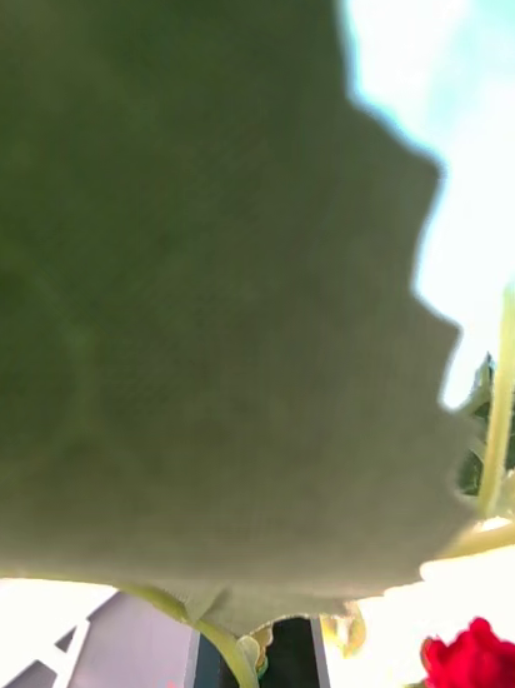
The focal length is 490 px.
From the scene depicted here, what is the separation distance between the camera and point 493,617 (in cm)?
39.9

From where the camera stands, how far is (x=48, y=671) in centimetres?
278.4

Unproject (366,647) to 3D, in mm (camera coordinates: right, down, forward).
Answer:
(103, 287, 465)

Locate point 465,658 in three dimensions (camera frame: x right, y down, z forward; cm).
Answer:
(13.9, 21.0, 32.9)

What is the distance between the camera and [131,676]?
2.200 metres

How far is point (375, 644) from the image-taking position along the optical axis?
1.507 ft

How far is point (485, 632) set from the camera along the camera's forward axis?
0.346m

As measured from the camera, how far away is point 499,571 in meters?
0.425

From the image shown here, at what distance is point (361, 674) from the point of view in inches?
17.59

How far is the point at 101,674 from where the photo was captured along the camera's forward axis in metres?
2.397

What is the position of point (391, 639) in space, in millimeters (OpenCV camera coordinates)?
(123, 271, 450)

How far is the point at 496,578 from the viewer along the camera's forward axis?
0.422m
